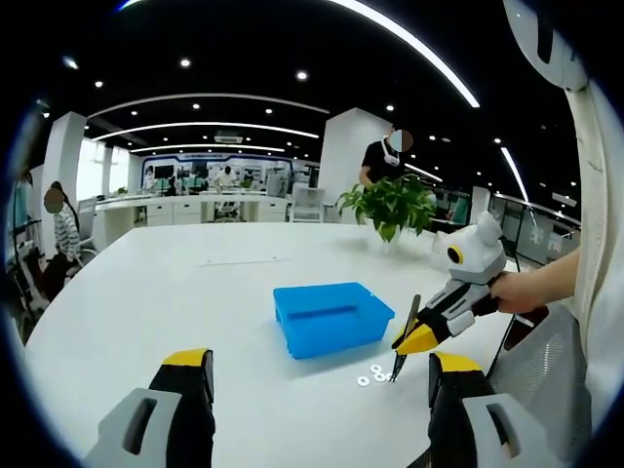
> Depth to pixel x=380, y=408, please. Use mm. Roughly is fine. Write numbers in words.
One hundred eighty-seven millimetres.
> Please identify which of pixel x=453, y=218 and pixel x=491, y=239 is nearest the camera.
Pixel x=491, y=239.
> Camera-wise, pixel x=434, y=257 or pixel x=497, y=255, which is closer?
Pixel x=497, y=255.
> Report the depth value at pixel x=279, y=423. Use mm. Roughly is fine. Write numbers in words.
One hundred fifty-eight millimetres.
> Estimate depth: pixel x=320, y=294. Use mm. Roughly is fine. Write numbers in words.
Three hundred sixty-five millimetres.
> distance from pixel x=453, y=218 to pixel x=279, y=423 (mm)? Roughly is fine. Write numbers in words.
One thousand nine hundred fifty-seven millimetres.
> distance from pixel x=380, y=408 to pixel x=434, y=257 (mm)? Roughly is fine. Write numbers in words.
Six hundred forty-three millimetres.
